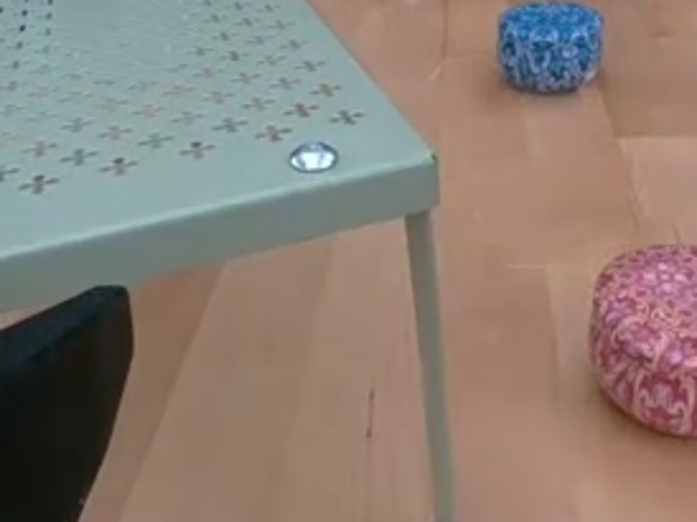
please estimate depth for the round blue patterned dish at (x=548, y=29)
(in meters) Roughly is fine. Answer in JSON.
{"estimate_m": 0.49}

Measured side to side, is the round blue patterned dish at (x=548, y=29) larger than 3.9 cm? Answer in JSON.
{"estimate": true}

